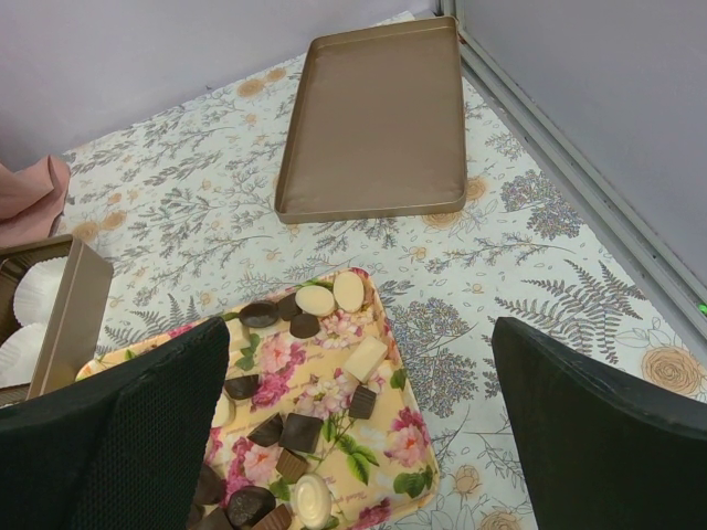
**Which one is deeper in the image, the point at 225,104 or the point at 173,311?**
The point at 225,104 is the more distant one.

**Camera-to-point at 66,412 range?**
7.5 centimetres, roughly.

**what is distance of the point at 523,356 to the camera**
Its depth is about 12.1 centimetres.

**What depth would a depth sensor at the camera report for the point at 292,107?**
The point at 292,107 sits about 62.1 centimetres away.

